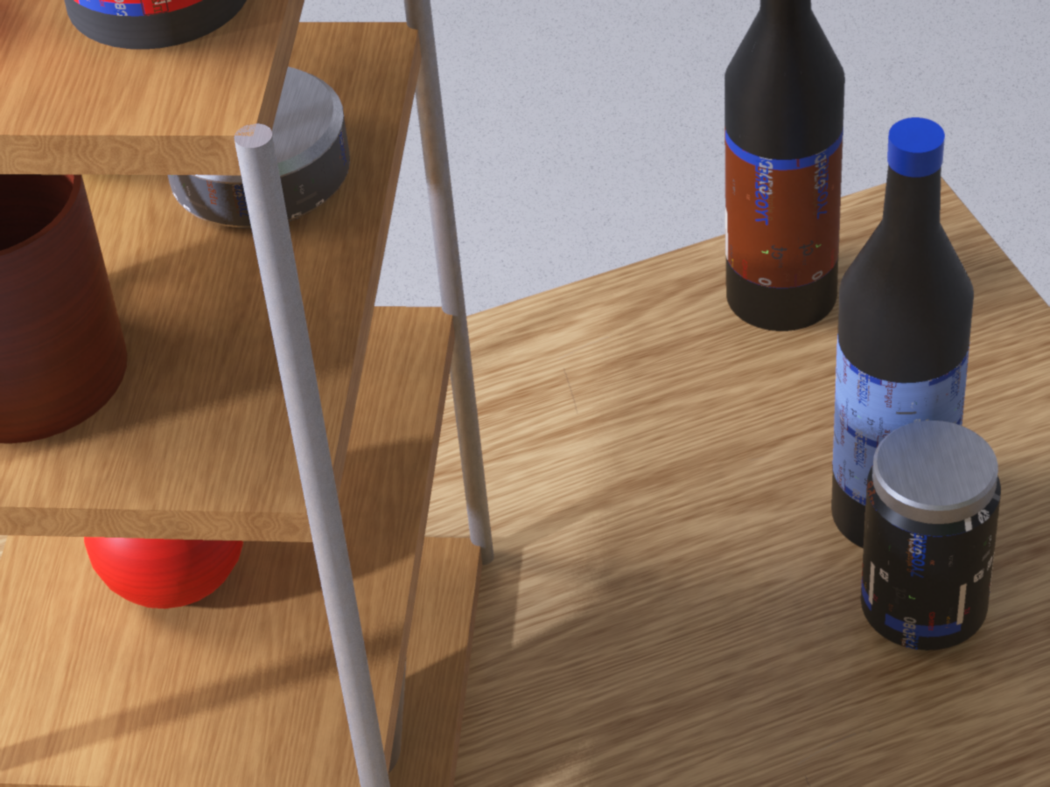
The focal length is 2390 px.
Measured point to point, the jar at x=929, y=534 and the bottle at x=899, y=322 are 0.12 meters apart.
Measured in 3D, the distance from point x=314, y=6 to the mug at x=53, y=309 is 2.17 meters.
The vector from point x=1001, y=435 to point x=696, y=491 has a length of 0.20 meters.
The photo places the jar at x=929, y=534 at a depth of 1.34 meters.
From the viewpoint of this photo, point x=1001, y=435 is 1.53 meters away.
From the lens, the mug at x=53, y=309 is about 0.97 meters away.
The Euclidean distance from point x=922, y=581 to point x=795, y=192 measures 0.29 meters.
